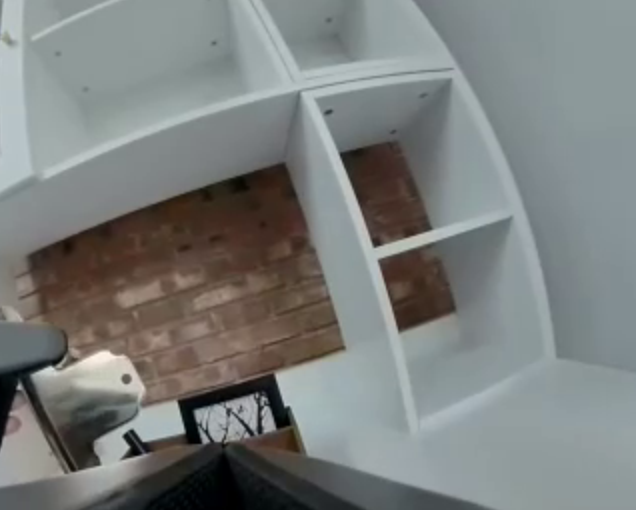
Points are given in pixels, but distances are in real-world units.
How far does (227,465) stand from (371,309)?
1.216 ft

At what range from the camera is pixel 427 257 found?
78.3 cm

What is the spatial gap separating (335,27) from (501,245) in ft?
2.093

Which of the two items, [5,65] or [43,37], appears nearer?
[5,65]

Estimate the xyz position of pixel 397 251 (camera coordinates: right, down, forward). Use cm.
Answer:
(10.7, -0.6, 42.5)

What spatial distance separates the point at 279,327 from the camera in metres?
0.677

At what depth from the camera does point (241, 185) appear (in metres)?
0.707

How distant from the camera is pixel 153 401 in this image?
58.3cm

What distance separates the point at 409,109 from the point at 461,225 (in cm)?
25.8

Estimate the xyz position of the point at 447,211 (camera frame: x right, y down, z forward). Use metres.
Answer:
(0.261, -0.090, 0.626)

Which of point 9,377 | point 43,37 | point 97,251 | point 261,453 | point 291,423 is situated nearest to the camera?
point 261,453

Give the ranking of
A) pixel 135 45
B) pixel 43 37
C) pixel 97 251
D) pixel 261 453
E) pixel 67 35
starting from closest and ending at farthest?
pixel 261 453 < pixel 43 37 < pixel 67 35 < pixel 135 45 < pixel 97 251

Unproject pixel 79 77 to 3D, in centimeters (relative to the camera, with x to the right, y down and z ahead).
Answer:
(-49.3, -42.6, 49.3)

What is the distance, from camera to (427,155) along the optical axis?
2.068 ft

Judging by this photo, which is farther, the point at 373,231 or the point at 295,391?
the point at 373,231

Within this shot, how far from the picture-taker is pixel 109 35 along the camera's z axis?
449mm

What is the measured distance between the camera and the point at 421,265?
0.775 metres

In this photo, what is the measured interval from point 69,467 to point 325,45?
938 mm

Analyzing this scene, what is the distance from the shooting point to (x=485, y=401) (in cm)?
41.6

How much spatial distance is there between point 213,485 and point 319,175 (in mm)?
456

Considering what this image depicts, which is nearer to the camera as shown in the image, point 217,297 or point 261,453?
point 261,453

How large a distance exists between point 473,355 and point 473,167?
0.357 metres

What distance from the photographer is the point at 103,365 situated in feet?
0.554
